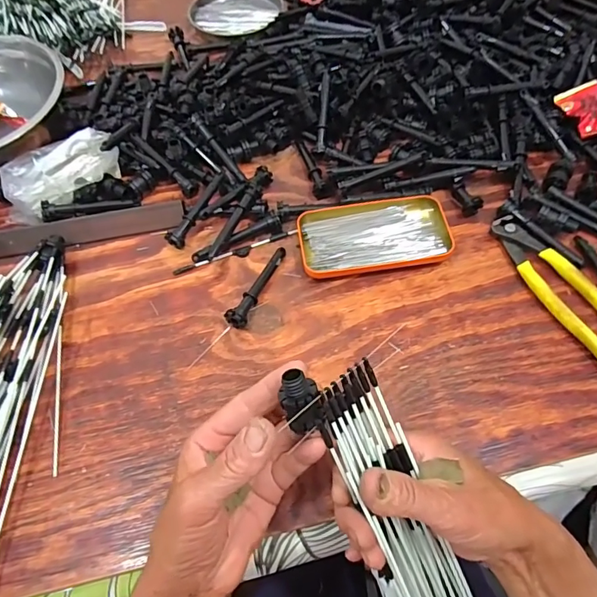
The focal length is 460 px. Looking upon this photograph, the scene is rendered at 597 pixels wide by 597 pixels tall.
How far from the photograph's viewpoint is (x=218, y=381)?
394mm

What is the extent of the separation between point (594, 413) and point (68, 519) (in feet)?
1.393

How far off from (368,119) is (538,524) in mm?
443

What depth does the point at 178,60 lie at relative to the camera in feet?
2.123

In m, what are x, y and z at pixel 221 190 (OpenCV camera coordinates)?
(-0.085, -0.118, 0.512)

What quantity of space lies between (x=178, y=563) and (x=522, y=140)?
0.512 m

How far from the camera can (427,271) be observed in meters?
0.448

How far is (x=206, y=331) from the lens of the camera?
42.1cm

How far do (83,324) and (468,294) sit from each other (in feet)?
1.193

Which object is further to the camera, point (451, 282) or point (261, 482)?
point (451, 282)

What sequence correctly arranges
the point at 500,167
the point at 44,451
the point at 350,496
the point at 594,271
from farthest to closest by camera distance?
the point at 500,167, the point at 594,271, the point at 44,451, the point at 350,496

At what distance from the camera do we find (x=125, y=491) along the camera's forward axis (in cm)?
34.9

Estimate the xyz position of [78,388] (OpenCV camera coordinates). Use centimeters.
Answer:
(-19.3, 8.0, 39.6)

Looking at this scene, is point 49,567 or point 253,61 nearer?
point 49,567

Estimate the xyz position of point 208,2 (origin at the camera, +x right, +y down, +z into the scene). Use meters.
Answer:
(-0.138, -0.451, 0.723)

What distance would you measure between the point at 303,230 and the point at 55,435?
0.292m

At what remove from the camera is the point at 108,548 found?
0.328 meters

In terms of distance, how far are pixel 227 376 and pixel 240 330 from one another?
47 mm

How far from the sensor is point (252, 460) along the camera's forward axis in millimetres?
240

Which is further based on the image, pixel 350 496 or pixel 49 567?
pixel 49 567

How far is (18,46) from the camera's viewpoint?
1.848 feet

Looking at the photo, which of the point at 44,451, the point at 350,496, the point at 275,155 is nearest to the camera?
the point at 350,496

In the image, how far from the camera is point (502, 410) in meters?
0.371
